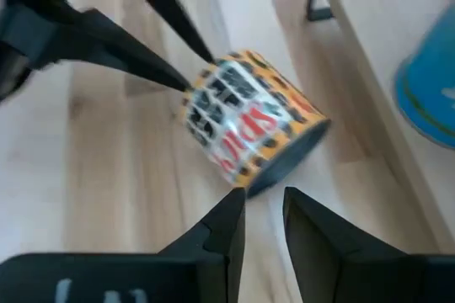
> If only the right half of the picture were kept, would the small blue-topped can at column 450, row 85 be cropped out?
no
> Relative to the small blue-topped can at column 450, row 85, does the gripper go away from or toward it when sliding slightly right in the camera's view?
toward
